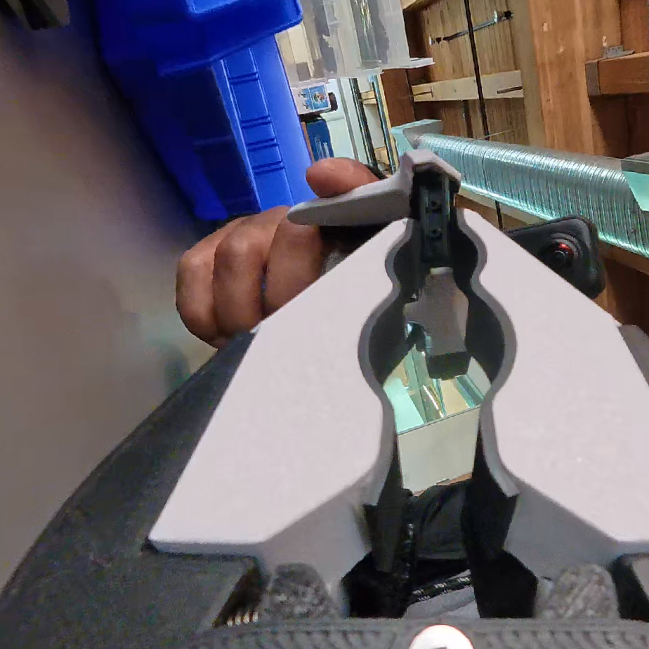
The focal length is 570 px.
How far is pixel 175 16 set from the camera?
10.48 inches

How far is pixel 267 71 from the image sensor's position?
523 millimetres

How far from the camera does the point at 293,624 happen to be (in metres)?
0.06

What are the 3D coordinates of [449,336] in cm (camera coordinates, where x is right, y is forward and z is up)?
(4.1, 17.5, -0.3)

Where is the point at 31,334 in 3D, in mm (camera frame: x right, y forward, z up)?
(-70, 160, -1)

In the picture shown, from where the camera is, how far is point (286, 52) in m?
1.59

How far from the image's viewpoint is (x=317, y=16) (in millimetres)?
1552

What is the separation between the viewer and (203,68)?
0.29m

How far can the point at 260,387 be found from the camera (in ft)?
0.29

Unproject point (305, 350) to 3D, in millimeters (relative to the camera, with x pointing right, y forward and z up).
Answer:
(-2, 94, -4)

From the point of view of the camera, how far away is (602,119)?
3.67 m

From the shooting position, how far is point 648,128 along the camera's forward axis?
3.45 metres
